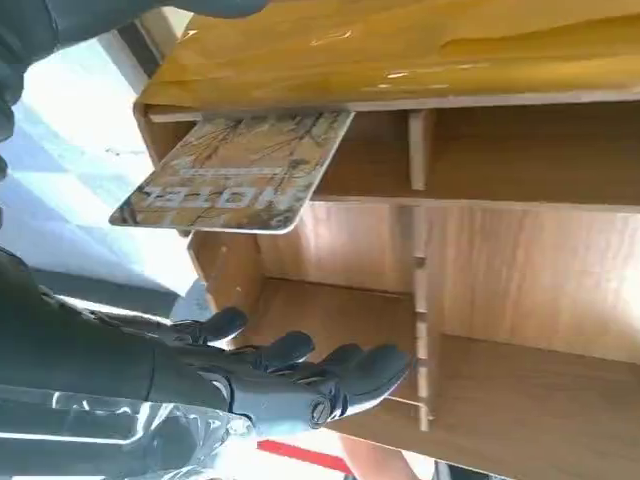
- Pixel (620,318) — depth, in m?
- approx. 0.190 m
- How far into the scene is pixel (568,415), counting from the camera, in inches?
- approx. 7.7 in
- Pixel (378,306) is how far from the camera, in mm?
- approx. 224 mm
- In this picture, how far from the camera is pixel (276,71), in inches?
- approx. 5.5 in
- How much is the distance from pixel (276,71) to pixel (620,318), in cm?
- approx. 17.4 cm
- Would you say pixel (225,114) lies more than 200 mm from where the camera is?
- no
